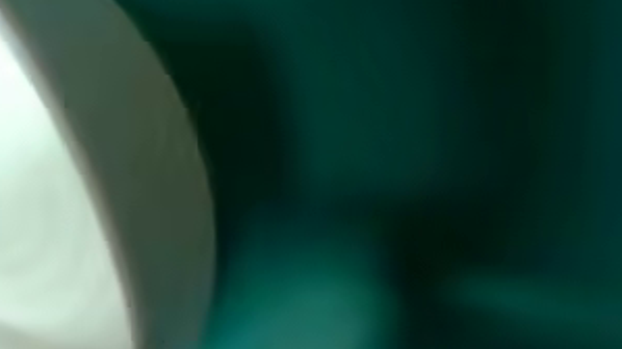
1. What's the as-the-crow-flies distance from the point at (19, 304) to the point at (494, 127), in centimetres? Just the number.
8.7
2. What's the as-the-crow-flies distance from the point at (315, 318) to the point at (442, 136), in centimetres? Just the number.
3.7
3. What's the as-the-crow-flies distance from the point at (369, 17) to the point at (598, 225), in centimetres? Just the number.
4.3
